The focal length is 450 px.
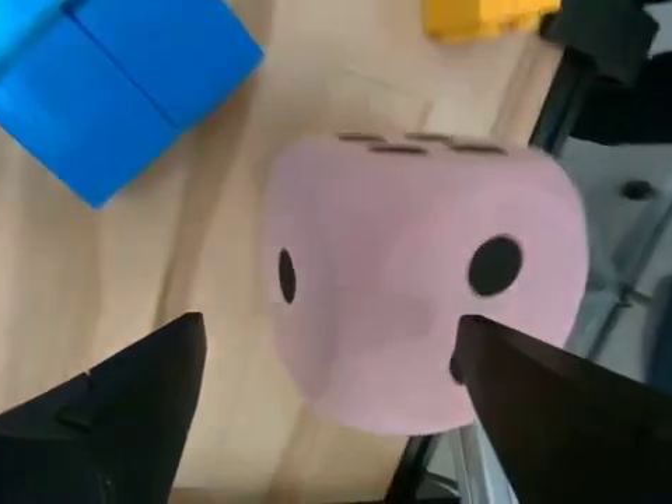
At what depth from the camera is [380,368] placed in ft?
0.409

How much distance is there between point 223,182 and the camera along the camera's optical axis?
164 millimetres

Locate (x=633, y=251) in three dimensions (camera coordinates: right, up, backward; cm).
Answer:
(86.5, 0.1, -139.2)

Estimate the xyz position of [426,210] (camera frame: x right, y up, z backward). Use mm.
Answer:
(22, 10, -114)

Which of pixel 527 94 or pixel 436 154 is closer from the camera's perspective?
pixel 436 154

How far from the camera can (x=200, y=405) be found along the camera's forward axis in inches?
7.55

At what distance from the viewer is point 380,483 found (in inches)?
9.99

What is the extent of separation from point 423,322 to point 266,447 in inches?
5.15

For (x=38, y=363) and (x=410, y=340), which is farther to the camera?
(x=38, y=363)

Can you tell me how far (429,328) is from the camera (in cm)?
12.4

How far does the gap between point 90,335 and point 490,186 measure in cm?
14.7

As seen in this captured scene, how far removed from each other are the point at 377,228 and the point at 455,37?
94mm

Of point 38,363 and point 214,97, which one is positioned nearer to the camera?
point 214,97

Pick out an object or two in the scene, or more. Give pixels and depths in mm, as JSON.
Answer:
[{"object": "blue brick", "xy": [83, 70], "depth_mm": 110}, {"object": "pink dark-dotted die", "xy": [420, 280], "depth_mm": 119}]

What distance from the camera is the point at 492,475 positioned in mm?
206

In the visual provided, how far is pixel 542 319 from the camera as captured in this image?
5.28 inches

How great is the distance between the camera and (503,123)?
203mm

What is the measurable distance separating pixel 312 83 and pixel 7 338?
0.469 ft
